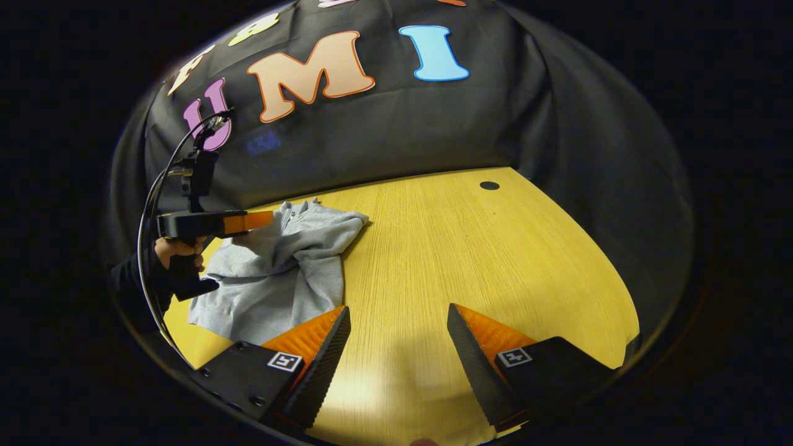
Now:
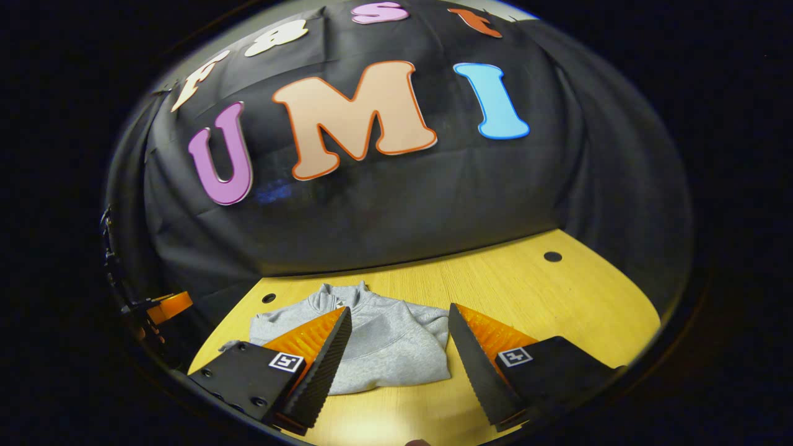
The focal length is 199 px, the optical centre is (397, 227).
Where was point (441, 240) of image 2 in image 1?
[380, 165]
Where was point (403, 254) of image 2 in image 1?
[349, 177]
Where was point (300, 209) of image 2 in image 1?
[268, 145]
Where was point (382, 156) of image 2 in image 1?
[328, 99]
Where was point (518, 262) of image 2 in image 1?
[451, 186]
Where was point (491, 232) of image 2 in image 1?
[429, 160]
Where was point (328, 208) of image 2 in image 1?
[288, 142]
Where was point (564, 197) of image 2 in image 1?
[514, 135]
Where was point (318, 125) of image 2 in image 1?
[279, 84]
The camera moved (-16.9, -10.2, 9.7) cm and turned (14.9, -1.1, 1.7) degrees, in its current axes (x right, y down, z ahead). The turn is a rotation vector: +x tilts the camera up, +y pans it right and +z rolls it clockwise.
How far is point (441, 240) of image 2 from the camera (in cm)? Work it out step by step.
Same point in image 1: (380, 165)
Lens distortion: too large to triangulate
Depth: about 54.7 cm
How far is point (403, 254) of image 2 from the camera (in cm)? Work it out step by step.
Same point in image 1: (349, 177)
Lens distortion: too large to triangulate
Depth: about 56.5 cm
